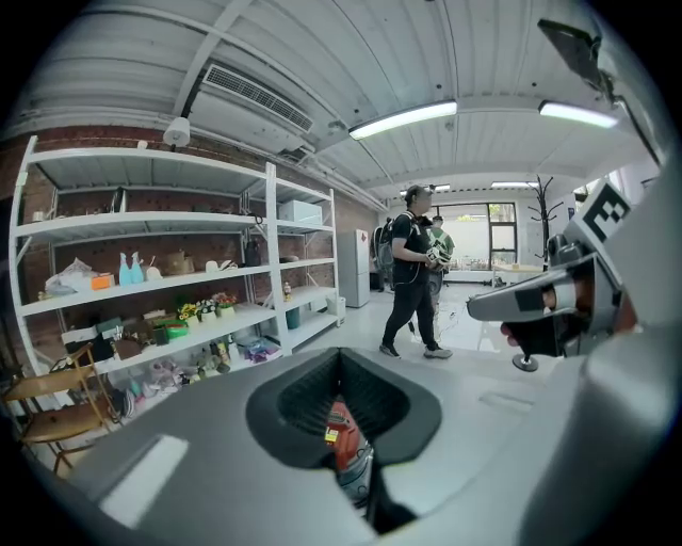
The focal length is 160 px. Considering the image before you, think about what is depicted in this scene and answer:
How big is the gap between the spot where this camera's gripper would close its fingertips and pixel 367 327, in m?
2.21

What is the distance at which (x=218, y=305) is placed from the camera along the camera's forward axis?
118.0 centimetres

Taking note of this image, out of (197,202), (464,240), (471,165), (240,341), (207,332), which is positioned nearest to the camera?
(207,332)

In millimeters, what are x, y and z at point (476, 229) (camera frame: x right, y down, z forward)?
(4194, -1376, 3992)

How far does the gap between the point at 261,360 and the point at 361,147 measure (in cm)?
316.5

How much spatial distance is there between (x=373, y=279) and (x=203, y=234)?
12.211 feet

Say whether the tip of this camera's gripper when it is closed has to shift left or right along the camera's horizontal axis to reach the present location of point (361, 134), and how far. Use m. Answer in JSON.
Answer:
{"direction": "right", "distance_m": 0.226}

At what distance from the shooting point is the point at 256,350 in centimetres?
125.8

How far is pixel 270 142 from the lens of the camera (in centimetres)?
149.6

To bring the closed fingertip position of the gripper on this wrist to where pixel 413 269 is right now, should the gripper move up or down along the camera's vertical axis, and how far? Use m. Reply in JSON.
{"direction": "up", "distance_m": 0.094}

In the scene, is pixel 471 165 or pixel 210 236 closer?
pixel 210 236

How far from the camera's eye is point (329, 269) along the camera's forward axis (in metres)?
3.04

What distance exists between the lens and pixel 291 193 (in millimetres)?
1669

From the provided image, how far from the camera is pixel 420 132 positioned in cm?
174.3

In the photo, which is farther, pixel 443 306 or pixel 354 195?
pixel 354 195

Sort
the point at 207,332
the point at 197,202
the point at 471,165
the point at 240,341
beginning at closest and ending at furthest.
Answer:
the point at 207,332 < the point at 197,202 < the point at 240,341 < the point at 471,165

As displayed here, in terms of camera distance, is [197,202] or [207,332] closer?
[207,332]

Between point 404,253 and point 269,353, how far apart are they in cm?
143.3

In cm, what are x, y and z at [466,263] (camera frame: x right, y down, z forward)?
(394.2, -33.2, 429.9)

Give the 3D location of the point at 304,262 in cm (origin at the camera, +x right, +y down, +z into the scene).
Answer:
(-37.1, -12.0, 162.9)

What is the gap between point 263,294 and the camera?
1892 mm

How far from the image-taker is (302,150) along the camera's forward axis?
69.88 inches

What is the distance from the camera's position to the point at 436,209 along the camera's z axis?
457.5cm

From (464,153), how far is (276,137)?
120.39 inches

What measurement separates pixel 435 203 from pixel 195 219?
5.66 m

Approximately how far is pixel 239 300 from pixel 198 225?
36.53 inches

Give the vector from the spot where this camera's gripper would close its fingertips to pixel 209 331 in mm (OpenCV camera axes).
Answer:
(-927, 345, 806)
